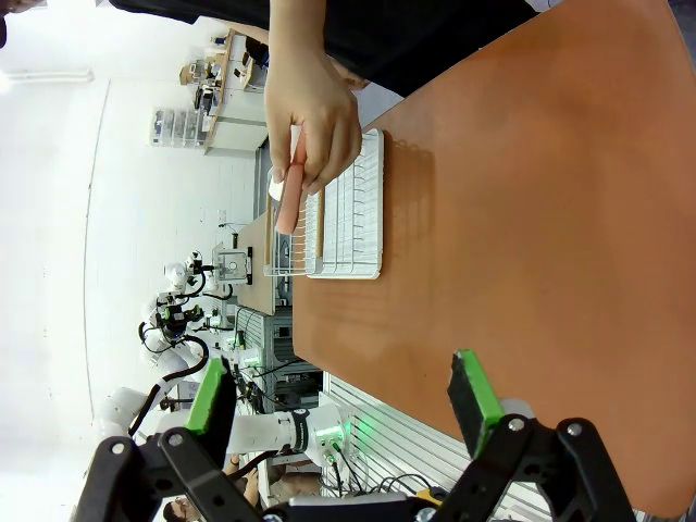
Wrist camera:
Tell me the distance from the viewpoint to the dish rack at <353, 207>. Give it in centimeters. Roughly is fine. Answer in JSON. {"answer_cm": 90}
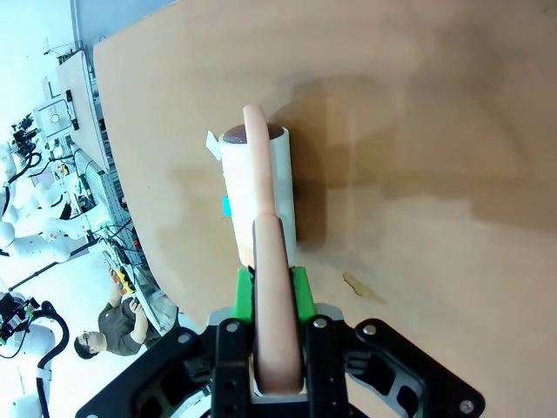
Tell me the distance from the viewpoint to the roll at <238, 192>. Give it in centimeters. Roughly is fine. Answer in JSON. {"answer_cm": 18}
